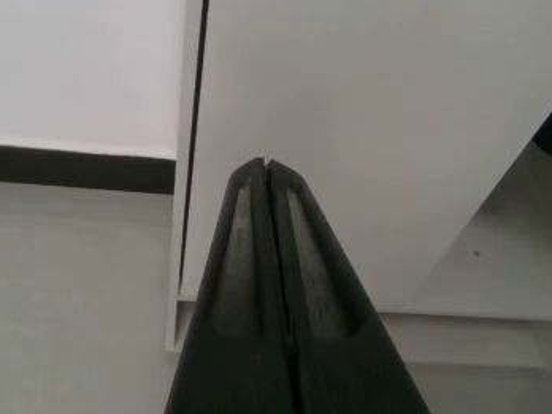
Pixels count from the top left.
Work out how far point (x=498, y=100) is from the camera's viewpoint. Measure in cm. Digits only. 36.3
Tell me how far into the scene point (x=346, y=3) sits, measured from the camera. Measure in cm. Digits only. 29.8
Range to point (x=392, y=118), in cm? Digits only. 36.6
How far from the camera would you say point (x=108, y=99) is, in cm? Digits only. 64.7
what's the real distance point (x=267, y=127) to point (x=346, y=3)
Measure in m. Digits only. 0.099
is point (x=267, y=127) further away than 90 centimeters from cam no
